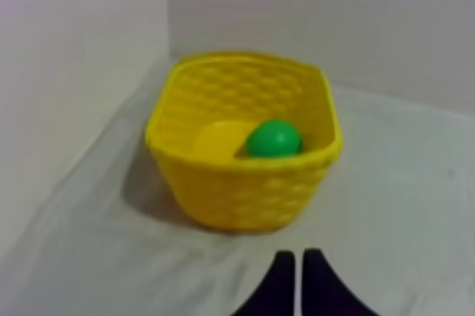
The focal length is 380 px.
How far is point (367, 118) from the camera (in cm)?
60.3
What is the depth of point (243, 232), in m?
0.408
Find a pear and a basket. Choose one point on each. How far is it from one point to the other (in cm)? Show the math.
Pear: at (273, 138), depth ≈ 44.3 cm
Basket: at (244, 191), depth ≈ 34.1 cm
Difference across the image ≈ 6.5 cm
Depth difference = 44.3 - 34.1 = 10.2 cm
Total distance = sqrt(difference across the image^2 + depth difference^2) = sqrt(6.5^2 + 10.2^2) = 12.1 cm
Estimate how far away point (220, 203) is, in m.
0.355
